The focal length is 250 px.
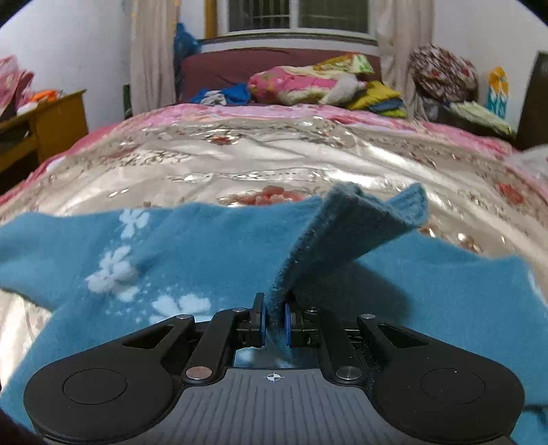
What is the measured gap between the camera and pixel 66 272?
18.1 cm

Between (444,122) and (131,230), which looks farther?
(444,122)

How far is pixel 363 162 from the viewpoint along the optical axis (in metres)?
0.396

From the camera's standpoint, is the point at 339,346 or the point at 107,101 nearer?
the point at 339,346

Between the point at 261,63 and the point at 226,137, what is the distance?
148.3cm

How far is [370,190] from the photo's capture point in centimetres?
34.4

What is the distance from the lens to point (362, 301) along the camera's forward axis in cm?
18.2

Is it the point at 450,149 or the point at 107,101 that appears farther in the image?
the point at 107,101

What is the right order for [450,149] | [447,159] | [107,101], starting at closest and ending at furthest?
[447,159] < [450,149] < [107,101]

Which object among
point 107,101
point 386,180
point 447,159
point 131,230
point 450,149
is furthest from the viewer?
point 107,101

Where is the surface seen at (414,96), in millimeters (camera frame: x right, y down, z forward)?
(989, -983, 1404)

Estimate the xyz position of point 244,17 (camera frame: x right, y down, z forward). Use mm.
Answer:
(-268, -1924, 1616)

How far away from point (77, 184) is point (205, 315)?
1.412 feet

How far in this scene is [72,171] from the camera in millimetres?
448

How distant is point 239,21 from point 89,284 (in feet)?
8.013

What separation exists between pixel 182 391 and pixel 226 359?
17 millimetres

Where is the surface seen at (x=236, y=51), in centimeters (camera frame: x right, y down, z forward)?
(-29.6, -143.4, 159.4)

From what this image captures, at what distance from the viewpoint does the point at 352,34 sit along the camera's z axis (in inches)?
57.90

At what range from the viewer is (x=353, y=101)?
130.8 centimetres

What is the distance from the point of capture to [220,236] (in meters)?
0.235

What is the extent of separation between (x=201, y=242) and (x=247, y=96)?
1.557 metres

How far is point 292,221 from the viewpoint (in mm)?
254

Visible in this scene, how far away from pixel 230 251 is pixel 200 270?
32mm
